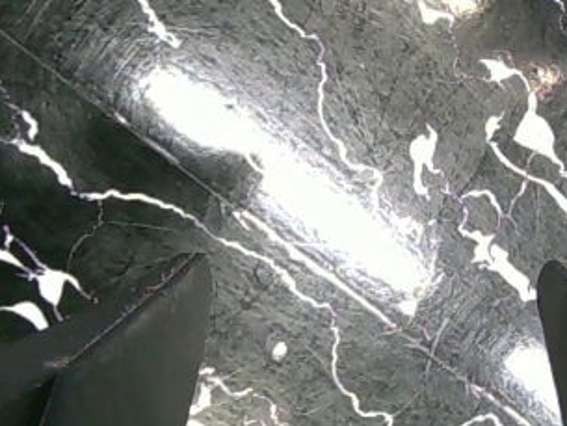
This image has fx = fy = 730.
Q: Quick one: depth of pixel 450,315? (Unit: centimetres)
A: 26.5 cm
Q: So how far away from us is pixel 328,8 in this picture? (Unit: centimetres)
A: 23.1 cm
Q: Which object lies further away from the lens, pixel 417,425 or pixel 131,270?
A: Pixel 417,425
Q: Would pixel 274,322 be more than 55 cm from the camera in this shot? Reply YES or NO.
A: NO
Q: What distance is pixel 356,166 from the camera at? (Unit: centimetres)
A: 24.3 cm
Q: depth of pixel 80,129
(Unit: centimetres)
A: 21.5 cm
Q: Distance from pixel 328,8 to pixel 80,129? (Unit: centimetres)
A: 8.4 cm
